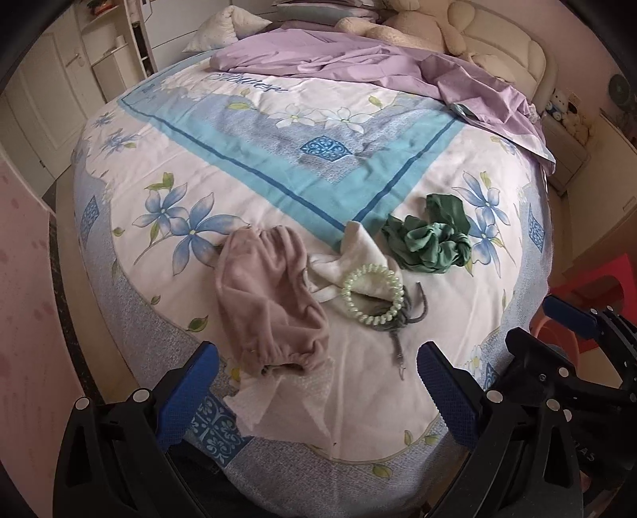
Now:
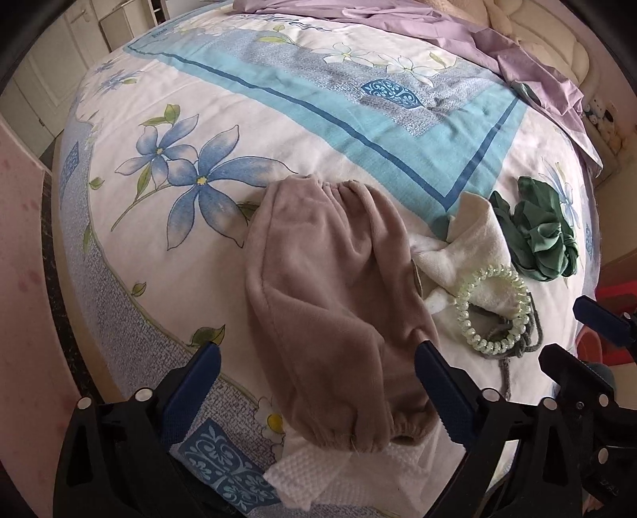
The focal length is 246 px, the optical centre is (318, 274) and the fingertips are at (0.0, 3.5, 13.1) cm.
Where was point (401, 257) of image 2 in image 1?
[297, 267]
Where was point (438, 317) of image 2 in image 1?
[333, 303]
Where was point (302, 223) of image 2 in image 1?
[243, 254]
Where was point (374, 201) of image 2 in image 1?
[289, 237]
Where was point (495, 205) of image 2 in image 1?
[386, 224]
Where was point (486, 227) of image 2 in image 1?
[359, 241]
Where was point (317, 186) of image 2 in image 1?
[254, 233]
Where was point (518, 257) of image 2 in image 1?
[403, 257]
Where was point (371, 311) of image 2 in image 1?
[283, 299]
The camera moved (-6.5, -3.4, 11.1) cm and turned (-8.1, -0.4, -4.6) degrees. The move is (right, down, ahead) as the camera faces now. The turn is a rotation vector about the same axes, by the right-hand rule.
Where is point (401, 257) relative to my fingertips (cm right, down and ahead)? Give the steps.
Same point in image 1: (297, 267)
Lens distortion: small
Without the rotation = (297, 267) rotated by (8.1, 0.4, 4.6) degrees = (300, 230)
Shift in x = 300 − 401 = -101 px
Pixels from centre = 300 − 318 = -18 px
Depth = (focal length × move right − pixels from centre × move ahead) / shift = (246 × (-6.5) − (-18) × 11.1) / (-101) = (-1599 − (-199.8)) / (-101) = -1399.2 / (-101) = 13.9 cm
Right of the camera ≈ 4.9 cm
Down from the camera ≈ -1.0 cm
Offset = (right, down, depth) − fingertips = (4.9, -1.0, 13.9) − (0.0, 3.5, 13.1) = (4.9, -4.5, 0.8) cm
Between the fingers? no
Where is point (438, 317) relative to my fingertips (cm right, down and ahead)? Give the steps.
Same point in image 1: (333, 303)
Lens distortion: too large to triangulate
Depth ≈ 15.6 cm
Right of the camera ≈ 8.4 cm
Down from the camera ≈ 3.0 cm
Offset = (right, down, depth) − fingertips = (8.4, 3.0, 15.6) − (0.0, 3.5, 13.1) = (8.4, -0.5, 2.5) cm
Between the fingers? no
